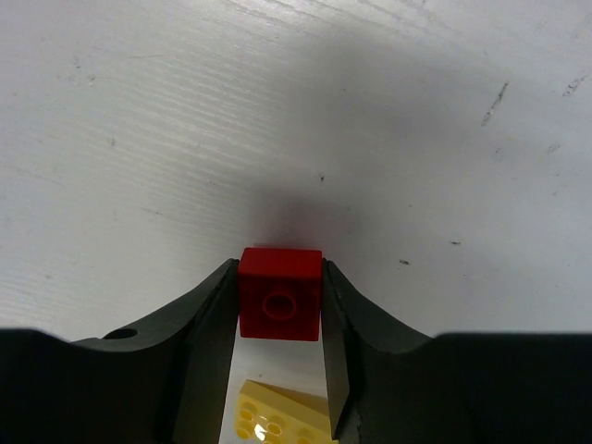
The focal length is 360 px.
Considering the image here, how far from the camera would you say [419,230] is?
0.487 ft

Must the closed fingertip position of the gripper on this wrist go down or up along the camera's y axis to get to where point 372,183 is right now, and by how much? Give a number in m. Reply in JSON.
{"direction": "up", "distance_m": 0.034}

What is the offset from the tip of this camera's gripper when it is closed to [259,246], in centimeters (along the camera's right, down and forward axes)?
(-1.0, -0.8, 0.7)

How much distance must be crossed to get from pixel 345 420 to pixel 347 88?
0.102m

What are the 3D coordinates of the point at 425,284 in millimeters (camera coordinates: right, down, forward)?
(57, 25, 160)

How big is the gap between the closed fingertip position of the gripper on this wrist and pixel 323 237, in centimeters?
2.2

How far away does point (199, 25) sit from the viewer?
0.119 m

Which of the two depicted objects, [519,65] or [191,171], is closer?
[519,65]

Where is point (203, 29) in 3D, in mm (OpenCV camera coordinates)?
(-31, -66, 119)

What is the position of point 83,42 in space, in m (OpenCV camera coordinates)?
(-0.073, -0.064, 0.123)

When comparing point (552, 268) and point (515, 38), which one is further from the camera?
point (552, 268)

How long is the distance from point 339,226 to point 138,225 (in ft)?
0.281

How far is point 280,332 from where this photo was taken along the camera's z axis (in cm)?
14.3

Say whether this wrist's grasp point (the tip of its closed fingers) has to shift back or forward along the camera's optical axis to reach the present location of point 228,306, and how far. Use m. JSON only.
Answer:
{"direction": "back", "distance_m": 0.033}

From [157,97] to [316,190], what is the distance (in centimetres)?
6.8

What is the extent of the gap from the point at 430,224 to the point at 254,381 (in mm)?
124

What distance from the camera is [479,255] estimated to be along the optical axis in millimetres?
152

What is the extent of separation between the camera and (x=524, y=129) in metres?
0.127

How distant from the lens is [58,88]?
5.15 inches

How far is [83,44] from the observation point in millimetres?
124

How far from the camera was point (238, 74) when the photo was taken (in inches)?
4.93

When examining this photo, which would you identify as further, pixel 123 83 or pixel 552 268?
pixel 552 268

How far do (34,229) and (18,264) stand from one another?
2.4cm

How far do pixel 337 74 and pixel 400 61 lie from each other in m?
0.021

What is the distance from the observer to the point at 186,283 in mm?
168
